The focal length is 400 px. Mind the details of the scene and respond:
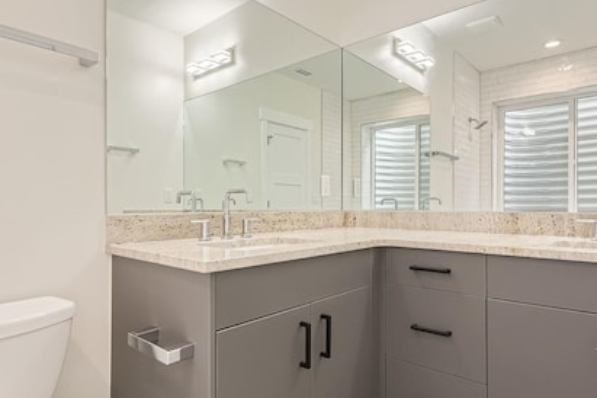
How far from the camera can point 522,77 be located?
1.93 meters

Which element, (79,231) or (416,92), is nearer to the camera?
(79,231)

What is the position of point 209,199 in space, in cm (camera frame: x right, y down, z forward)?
(-40, 1, 176)

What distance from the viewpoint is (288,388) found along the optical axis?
1235 millimetres

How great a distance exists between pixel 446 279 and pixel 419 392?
1.54ft

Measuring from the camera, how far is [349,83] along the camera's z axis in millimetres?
2527

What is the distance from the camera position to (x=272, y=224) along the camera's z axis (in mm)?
2020

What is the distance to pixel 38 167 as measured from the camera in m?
1.22

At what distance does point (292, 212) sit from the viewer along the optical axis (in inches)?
84.5

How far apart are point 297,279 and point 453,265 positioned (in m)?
0.61

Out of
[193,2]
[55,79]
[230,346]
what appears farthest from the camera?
[193,2]

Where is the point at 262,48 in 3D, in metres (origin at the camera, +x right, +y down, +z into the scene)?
(-0.19, -0.78, 2.07)

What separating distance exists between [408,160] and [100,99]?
164cm

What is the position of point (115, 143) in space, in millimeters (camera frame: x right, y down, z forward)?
(-657, -198, 1410)

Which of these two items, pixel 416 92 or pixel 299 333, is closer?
pixel 299 333

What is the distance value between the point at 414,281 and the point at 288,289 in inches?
23.4

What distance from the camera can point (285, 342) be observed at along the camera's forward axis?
48.7 inches

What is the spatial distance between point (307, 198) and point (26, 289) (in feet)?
4.72

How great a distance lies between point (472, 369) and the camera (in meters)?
1.43

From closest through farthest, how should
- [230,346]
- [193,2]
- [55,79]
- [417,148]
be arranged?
[230,346] < [55,79] < [193,2] < [417,148]

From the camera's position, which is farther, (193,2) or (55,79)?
(193,2)

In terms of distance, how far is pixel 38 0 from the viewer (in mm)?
1238

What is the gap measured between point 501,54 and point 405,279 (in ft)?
4.03
